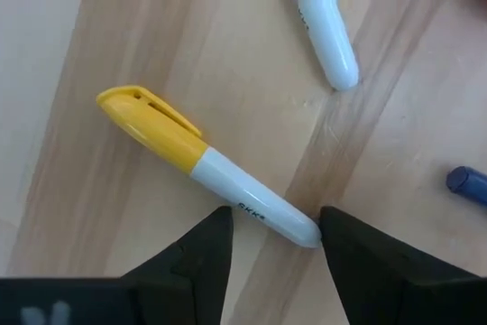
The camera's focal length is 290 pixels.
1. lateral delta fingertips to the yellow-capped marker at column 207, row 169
The side-to-side move that centers the gripper on the yellow-capped marker at column 207, row 169 is 2.3 centimetres to the left.
